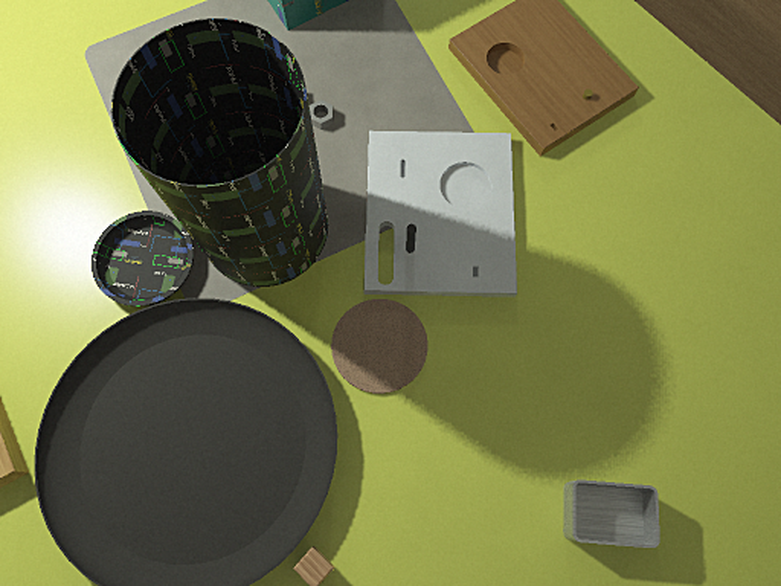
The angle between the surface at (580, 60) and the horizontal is 0 deg.
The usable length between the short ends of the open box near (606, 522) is 6.9 cm.
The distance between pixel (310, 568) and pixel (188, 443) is 16.2 cm.
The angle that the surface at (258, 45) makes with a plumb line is 1 deg.
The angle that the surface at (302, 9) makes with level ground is 90 deg.
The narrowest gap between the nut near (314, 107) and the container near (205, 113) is 6.1 cm.
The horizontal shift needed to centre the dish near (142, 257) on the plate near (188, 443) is 19.1 cm.
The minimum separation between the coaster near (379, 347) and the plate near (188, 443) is 2.1 cm.
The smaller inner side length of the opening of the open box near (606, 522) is 4.7 cm.
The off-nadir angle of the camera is 18 deg.
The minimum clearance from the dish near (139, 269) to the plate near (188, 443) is 0.5 cm.
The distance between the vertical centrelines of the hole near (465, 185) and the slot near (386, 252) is 11.1 cm.
